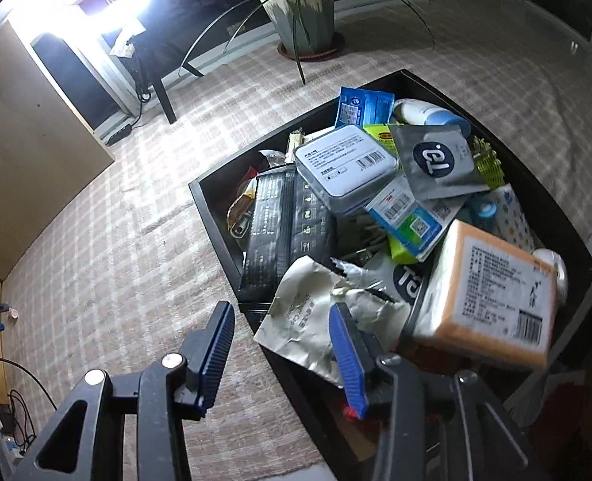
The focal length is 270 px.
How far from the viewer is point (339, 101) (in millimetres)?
273

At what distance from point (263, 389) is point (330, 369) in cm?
8.8

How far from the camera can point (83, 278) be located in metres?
0.325

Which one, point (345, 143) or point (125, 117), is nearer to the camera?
point (345, 143)

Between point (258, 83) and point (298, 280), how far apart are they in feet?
1.197

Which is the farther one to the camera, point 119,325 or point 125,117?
point 125,117

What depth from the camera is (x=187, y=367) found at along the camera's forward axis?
0.072m

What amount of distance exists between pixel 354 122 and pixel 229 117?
0.681ft

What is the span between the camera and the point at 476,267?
0.474ft

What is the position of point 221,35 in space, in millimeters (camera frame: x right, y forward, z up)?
(-152, 446, 437)

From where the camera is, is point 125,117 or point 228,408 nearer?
point 228,408

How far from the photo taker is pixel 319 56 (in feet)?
1.288

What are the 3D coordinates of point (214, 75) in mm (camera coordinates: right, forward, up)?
(-154, 446, 321)

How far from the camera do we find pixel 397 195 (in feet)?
0.602

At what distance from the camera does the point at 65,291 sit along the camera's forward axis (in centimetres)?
32.8

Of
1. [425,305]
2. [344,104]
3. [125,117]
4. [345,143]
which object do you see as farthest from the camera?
[125,117]

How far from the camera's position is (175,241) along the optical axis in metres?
0.303

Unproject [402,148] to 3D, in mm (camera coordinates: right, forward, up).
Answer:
(83, 191, 71)

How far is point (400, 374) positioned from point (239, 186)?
0.267 meters

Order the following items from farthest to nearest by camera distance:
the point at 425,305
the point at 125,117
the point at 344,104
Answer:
the point at 125,117 > the point at 344,104 > the point at 425,305

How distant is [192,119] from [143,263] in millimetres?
247

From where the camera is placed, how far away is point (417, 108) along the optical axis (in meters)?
0.242

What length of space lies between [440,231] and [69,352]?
1.597ft
